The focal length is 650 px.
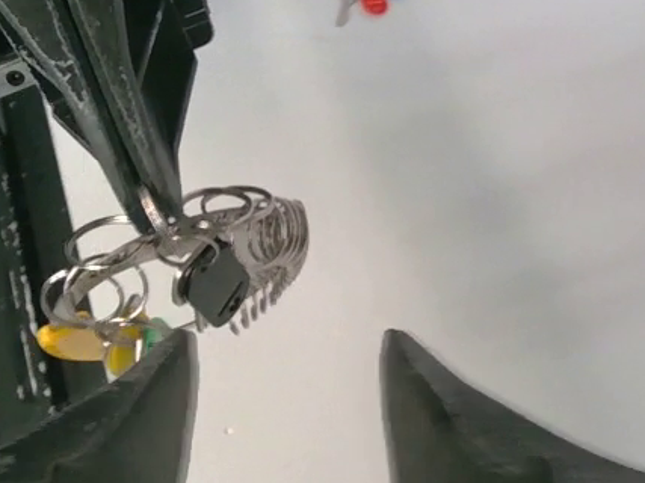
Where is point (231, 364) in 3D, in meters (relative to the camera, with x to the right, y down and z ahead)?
(-0.063, 0.086, 0.448)

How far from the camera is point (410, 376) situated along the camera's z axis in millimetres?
113

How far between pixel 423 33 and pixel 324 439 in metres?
0.340

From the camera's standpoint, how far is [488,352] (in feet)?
1.498

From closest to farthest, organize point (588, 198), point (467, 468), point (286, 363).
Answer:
point (467, 468) → point (286, 363) → point (588, 198)

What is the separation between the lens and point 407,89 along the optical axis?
0.533 meters

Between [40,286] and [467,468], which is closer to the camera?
[467,468]

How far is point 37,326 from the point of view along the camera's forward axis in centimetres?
45.0

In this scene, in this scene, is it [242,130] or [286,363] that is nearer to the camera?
[286,363]

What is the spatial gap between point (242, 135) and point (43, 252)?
176mm

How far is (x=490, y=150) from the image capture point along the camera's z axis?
0.515 m

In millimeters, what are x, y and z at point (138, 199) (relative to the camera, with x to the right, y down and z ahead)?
(-46, -10, 161)

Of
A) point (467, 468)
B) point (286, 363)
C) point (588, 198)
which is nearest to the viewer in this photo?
point (467, 468)

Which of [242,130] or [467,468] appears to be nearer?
[467,468]

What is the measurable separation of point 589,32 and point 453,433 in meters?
0.551

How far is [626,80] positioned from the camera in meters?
0.541

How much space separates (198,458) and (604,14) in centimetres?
48.6

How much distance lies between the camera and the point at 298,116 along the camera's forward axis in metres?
0.520

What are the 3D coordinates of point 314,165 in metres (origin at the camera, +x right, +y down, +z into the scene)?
(-0.006, -0.058, 0.505)

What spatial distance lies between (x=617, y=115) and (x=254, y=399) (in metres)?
0.361

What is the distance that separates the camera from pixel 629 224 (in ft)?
1.625

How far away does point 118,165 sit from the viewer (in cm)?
16.0

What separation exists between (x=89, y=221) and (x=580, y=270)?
0.366 m
